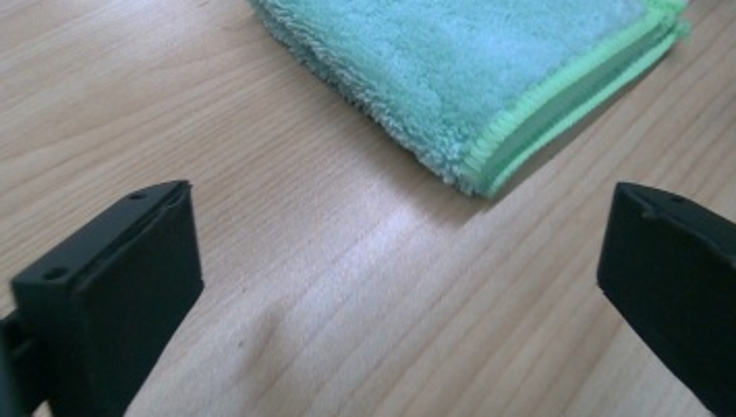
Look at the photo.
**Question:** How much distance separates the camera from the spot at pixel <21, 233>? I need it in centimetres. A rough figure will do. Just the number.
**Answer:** 14

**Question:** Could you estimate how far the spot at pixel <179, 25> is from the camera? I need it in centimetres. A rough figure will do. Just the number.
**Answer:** 18

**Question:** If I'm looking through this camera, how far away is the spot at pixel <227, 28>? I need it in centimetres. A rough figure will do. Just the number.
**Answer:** 18

